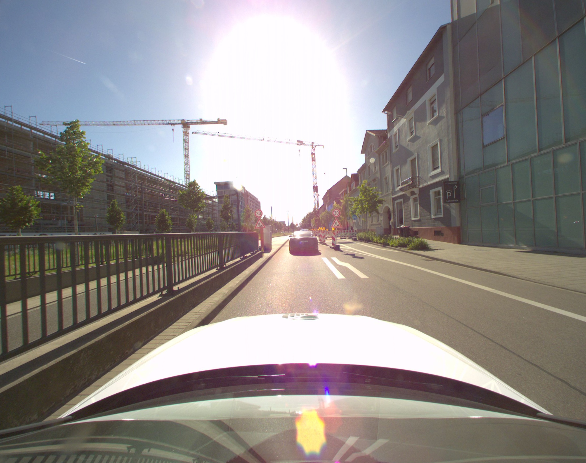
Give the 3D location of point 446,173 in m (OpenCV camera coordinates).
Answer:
(11.17, -4.19, 16.45)

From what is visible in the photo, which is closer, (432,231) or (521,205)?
(521,205)

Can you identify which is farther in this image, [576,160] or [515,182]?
[515,182]

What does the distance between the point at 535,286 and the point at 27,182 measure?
2409 inches

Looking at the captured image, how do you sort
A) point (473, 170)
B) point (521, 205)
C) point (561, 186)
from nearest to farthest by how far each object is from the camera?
point (561, 186)
point (521, 205)
point (473, 170)

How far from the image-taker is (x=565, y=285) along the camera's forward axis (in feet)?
18.1

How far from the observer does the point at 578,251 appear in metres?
8.94

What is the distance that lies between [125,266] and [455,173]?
1890 centimetres

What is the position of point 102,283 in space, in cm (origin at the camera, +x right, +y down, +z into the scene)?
(-219, 60, 247)

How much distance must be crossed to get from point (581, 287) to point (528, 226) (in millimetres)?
7527

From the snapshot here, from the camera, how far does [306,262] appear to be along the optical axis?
34.0 feet

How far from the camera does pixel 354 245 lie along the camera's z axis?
1884 centimetres

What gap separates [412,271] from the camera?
770 centimetres

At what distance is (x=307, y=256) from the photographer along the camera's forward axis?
12239mm

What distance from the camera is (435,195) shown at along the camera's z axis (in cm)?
1817

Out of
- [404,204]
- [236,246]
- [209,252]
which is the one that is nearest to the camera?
[209,252]

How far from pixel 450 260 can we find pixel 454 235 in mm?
7734

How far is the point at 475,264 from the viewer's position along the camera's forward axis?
8437mm

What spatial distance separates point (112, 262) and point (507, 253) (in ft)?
46.4

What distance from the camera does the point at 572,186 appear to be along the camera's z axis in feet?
29.8

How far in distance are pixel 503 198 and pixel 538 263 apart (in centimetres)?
590

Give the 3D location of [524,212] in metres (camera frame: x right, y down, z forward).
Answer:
(11.48, -0.87, 11.06)

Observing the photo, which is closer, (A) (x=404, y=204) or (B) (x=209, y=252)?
(B) (x=209, y=252)
